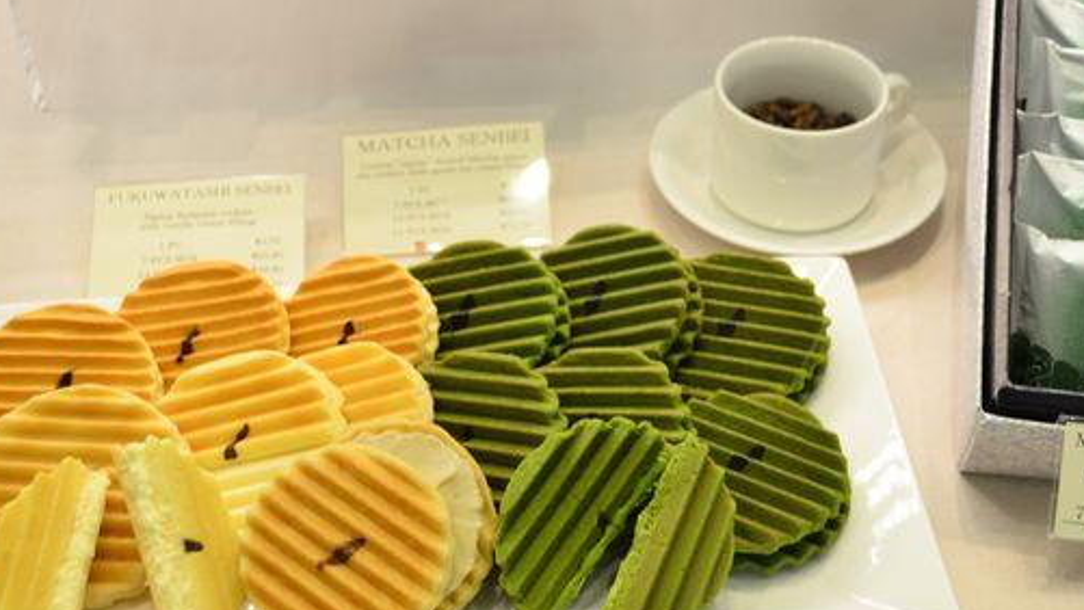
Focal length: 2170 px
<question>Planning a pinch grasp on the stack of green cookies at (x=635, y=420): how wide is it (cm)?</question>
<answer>Just about 17.0cm.</answer>
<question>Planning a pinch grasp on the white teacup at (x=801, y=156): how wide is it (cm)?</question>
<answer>Just about 8.6cm.</answer>
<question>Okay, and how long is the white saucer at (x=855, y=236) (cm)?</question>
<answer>I'd guess 13.8cm.</answer>
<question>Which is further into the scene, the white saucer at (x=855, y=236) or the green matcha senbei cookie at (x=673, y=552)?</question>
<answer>The white saucer, by depth.</answer>
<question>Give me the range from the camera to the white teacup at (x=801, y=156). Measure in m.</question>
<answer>0.966m from the camera.</answer>
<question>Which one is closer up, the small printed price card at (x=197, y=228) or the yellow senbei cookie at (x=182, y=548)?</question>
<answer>The yellow senbei cookie is in front.</answer>
